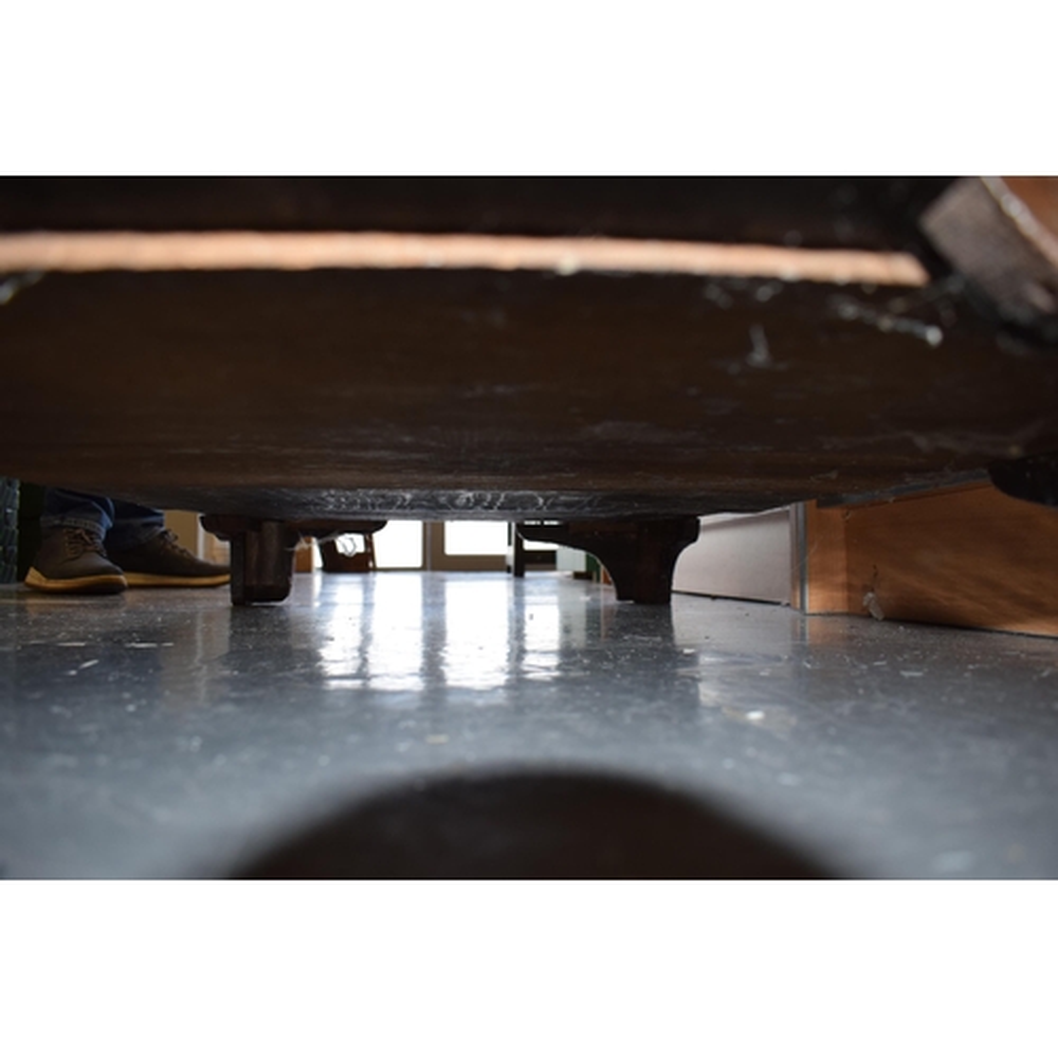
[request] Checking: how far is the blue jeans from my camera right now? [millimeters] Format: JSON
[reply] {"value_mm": 1528}
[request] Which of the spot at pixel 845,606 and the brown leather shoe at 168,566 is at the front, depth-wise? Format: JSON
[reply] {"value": "spot at pixel 845,606"}
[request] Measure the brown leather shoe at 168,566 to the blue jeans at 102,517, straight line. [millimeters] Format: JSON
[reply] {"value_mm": 220}
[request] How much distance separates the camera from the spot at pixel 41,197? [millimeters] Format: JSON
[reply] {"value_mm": 525}
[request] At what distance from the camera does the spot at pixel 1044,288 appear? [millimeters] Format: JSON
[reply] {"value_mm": 532}
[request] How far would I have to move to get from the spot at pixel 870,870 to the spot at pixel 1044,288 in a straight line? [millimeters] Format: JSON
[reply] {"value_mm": 372}
